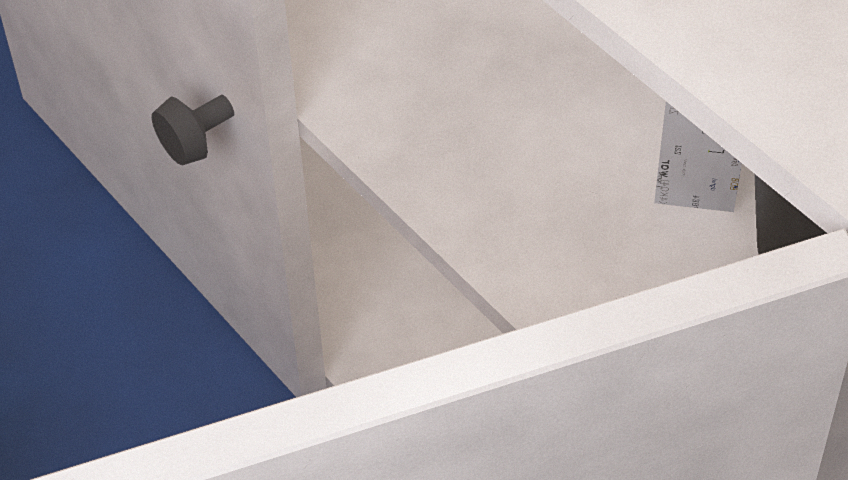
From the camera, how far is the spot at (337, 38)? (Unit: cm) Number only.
75.6
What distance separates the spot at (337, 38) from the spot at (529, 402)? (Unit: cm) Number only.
33.9
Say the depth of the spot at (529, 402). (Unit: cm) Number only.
44.5
